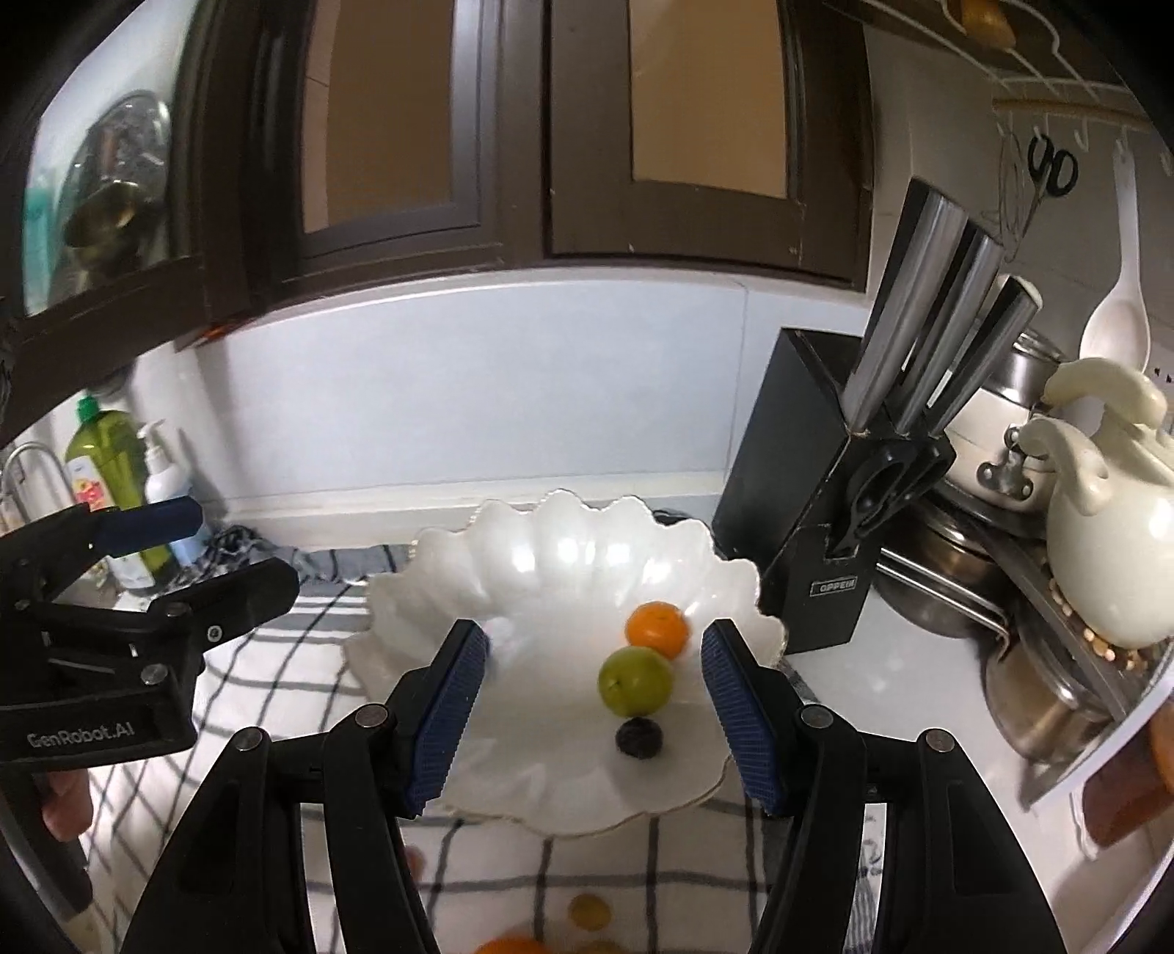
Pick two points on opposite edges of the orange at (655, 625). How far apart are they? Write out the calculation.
Real span ≈ 4.5 cm
Edges: (630, 616), (687, 638)
Span in pixels = √((687 − 630)² + (638 − 616)²) = 61 px
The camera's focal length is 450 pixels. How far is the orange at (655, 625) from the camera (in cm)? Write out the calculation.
Depth = focal length × real span / span in pixels = 450 × 4.5 / 61 = 33.2 cm
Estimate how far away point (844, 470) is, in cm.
22.5
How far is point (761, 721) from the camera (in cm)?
7.6
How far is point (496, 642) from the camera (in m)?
0.34
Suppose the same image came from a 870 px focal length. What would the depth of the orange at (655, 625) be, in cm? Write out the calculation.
Depth = focal length × real span / span in pixels = 870 × 4.5 / 61 = 64.2 cm
